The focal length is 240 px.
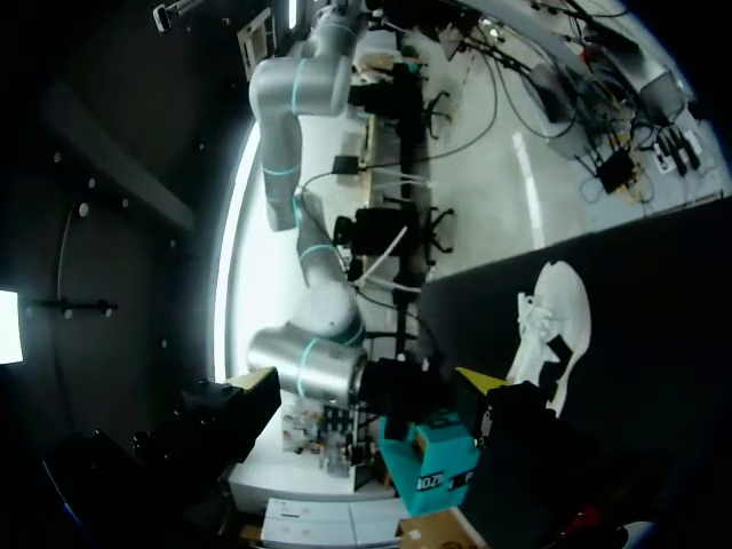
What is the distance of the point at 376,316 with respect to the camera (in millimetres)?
3270

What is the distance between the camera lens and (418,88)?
2838 mm

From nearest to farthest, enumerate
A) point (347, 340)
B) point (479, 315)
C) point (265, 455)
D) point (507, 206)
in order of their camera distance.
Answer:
1. point (347, 340)
2. point (479, 315)
3. point (507, 206)
4. point (265, 455)

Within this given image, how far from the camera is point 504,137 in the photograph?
4.345ft

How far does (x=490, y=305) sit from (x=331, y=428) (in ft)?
9.439

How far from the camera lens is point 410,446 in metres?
0.771

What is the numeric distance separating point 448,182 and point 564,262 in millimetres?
2248

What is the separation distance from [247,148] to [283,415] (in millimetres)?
3810

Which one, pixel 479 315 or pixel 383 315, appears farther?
pixel 383 315

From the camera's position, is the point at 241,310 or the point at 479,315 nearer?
the point at 479,315

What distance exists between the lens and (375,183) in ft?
9.827

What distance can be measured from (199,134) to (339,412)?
4240mm

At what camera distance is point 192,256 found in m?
2.632

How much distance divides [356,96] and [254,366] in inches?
133.23

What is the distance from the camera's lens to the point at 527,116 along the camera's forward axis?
103.4 centimetres

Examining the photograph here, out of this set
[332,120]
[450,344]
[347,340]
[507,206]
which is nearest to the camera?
[347,340]

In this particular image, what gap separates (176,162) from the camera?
6.724 feet

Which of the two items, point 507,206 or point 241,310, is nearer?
point 507,206

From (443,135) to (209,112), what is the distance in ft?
11.005

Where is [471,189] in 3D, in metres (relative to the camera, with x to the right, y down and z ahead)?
(0.895, -0.799, 1.845)

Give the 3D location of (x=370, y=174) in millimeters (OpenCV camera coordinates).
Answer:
(23, -1362, 2859)

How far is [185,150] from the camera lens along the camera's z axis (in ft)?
7.085

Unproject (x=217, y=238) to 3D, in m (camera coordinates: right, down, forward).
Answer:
(-1.818, -0.523, 2.488)
